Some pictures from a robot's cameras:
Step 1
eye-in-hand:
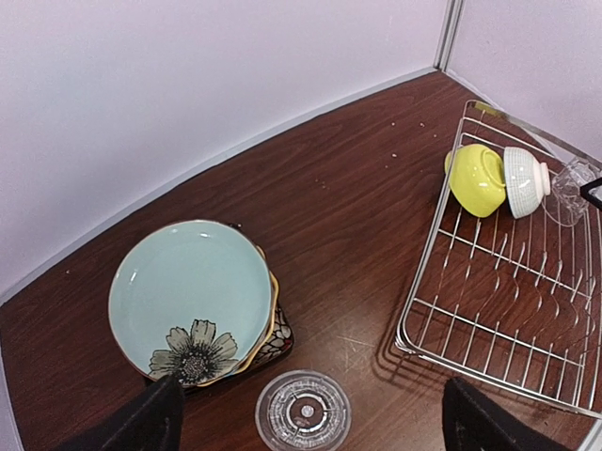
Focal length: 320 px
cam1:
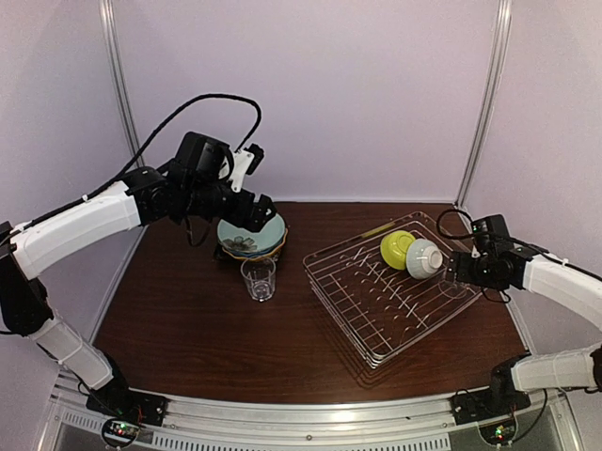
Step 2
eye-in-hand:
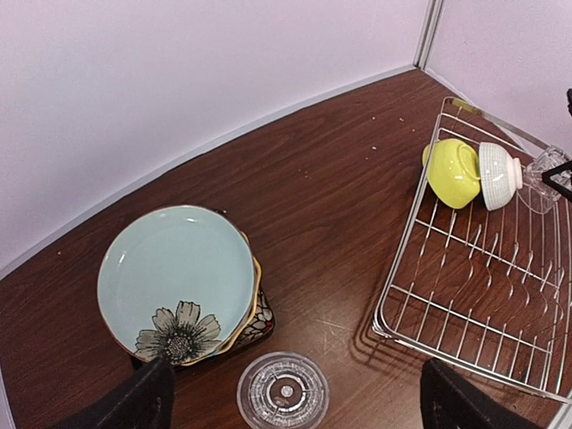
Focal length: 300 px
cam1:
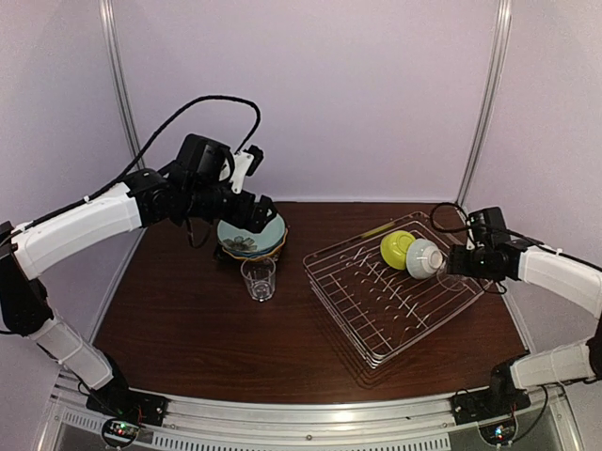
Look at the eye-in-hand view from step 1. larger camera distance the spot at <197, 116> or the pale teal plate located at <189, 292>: The spot at <197, 116>.
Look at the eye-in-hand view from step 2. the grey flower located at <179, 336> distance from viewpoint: 29.8 cm.
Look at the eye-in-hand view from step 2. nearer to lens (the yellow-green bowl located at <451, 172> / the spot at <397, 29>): The yellow-green bowl located at <451, 172>.
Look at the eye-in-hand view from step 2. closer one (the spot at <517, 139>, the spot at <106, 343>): The spot at <106, 343>.
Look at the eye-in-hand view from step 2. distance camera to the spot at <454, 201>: 39.6 cm.
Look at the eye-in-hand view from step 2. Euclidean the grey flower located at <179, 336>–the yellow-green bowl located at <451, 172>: 40.6 cm.
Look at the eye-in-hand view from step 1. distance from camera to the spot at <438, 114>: 57.2 cm.
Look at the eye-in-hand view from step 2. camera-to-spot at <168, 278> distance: 33.1 cm.
